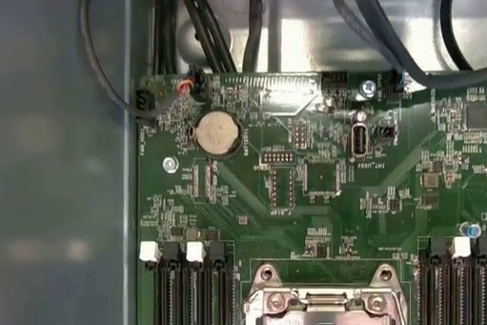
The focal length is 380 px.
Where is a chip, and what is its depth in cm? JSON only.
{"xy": [477, 111], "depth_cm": 17.8}
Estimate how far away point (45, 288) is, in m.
0.12
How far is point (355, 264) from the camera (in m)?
0.18
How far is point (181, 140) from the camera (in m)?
0.18
